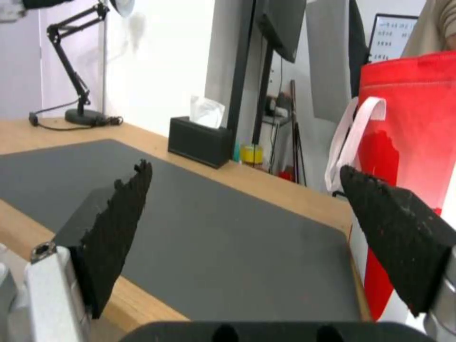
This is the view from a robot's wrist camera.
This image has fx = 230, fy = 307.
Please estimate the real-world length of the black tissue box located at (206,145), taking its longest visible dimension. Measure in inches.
Estimated 9.1 in.

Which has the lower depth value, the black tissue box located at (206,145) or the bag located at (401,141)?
The bag is nearer the lens.

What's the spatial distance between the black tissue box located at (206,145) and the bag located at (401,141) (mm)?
They're about 581 mm apart.

